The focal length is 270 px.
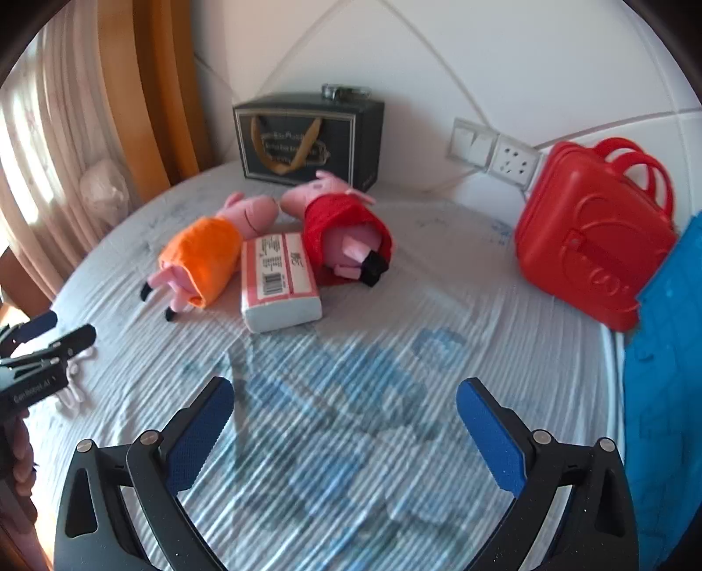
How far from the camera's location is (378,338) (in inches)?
11.98

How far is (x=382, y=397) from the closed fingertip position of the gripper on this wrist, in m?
0.15

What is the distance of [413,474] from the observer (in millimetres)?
215

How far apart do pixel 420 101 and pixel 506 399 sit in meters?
0.47

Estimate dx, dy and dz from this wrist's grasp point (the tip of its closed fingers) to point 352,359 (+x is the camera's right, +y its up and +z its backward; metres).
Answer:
(0.006, -0.028, -0.160)

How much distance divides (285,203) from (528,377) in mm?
408

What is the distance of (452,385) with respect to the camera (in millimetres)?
271

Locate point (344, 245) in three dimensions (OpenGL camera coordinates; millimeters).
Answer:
(-1, 60, -295)

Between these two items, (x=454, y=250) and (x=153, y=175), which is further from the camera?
(x=153, y=175)

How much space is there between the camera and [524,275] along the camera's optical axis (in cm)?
34.4

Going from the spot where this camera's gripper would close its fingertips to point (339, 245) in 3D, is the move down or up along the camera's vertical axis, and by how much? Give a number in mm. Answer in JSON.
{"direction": "up", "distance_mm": 97}

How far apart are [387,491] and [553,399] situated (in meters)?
0.24

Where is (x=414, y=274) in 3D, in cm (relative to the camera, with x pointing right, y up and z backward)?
(9.4, 3.4, -36.3)

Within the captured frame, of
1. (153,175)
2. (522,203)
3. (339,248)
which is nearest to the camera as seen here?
(339,248)

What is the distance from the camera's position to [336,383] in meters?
0.27

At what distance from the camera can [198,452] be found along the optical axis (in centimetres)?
7.1

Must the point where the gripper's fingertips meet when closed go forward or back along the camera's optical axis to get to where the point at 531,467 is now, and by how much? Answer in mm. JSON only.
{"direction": "back", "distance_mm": 76}

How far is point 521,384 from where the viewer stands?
0.27 meters

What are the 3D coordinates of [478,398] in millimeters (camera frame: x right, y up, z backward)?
(50, -37, -88)

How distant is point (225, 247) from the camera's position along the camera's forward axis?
0.30 metres

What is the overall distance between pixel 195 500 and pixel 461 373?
0.32 metres

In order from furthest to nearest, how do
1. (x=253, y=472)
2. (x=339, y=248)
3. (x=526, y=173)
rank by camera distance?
(x=526, y=173), (x=339, y=248), (x=253, y=472)

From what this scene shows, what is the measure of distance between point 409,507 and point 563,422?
0.22 meters

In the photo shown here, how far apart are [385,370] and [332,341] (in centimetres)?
6.8

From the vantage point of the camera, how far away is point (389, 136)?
0.43 m

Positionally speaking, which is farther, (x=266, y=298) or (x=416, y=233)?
(x=416, y=233)

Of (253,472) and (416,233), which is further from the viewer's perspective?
(416,233)
